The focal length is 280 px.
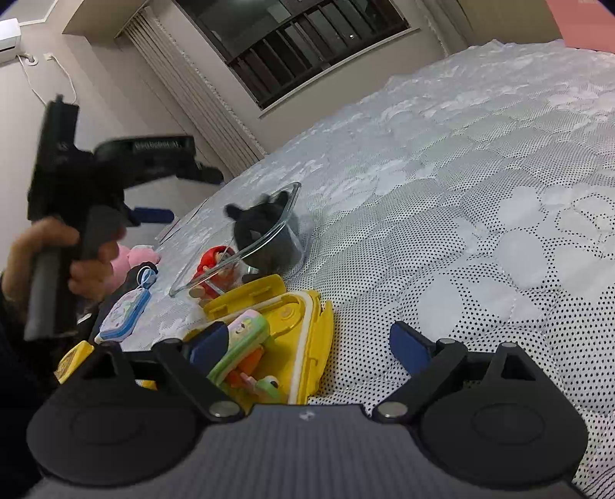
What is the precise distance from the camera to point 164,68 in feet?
5.73

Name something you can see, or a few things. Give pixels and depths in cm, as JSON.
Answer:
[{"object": "pink plush", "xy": [133, 257], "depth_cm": 90.4}, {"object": "blue-edged pouch", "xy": [123, 319], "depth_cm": 51.7}, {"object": "green case", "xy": [246, 338], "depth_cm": 16.3}, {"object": "bedspread", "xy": [481, 230], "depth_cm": 17.4}, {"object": "yellow box", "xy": [308, 338], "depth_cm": 19.0}]

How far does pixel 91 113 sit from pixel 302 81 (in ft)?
5.02

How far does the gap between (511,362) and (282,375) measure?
0.14 meters

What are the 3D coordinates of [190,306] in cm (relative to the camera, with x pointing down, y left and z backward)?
(7.1, 17.1, -39.3)

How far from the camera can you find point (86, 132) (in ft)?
3.73

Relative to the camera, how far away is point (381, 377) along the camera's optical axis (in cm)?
14.2

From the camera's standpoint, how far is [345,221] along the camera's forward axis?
0.31 metres

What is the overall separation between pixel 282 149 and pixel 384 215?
1015 mm

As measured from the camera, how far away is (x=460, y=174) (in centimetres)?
24.3

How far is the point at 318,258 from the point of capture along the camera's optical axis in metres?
0.28

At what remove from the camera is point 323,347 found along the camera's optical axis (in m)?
0.17

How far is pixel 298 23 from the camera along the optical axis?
5.444 feet

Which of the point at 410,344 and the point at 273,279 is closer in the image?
the point at 410,344

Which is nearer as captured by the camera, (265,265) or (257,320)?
(257,320)

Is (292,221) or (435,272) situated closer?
(435,272)

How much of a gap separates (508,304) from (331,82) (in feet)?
7.14

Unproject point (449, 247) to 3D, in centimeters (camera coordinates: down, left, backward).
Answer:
(-0.8, -9.9, -18.3)
